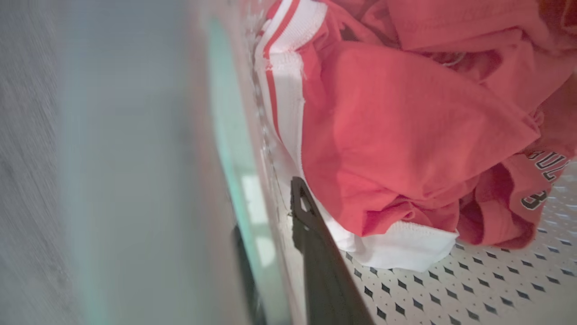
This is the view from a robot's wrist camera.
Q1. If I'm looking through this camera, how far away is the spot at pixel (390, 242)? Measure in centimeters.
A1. 17.6

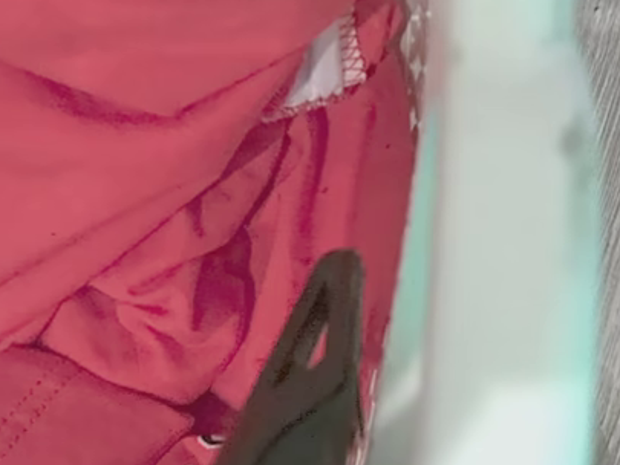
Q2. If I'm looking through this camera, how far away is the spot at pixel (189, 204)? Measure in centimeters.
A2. 17.1

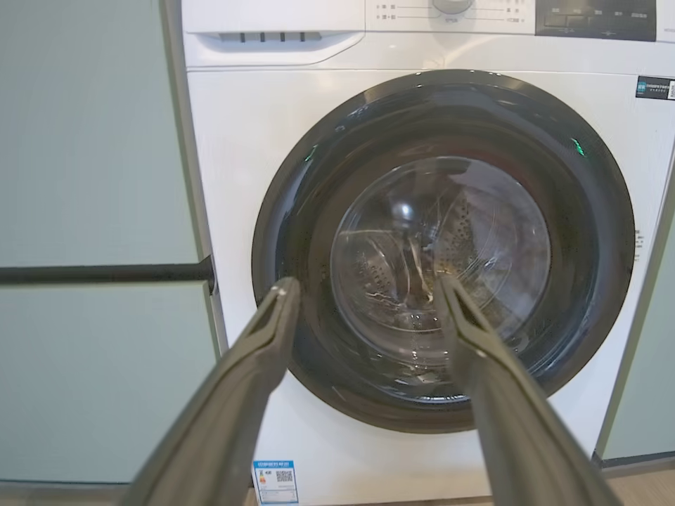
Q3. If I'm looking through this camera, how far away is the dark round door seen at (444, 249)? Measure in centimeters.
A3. 46.6

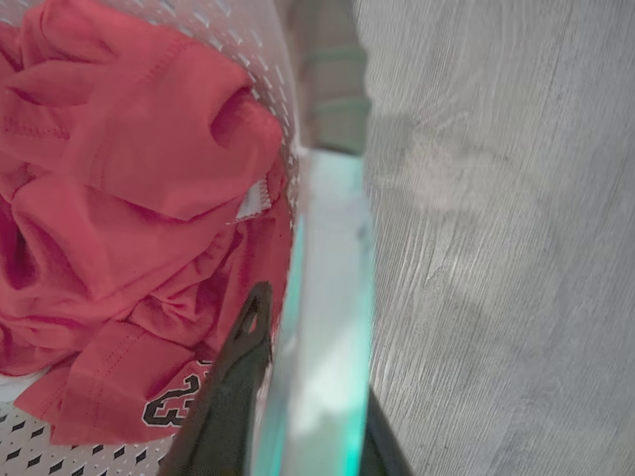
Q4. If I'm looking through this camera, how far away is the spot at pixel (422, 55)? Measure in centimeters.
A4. 34.5

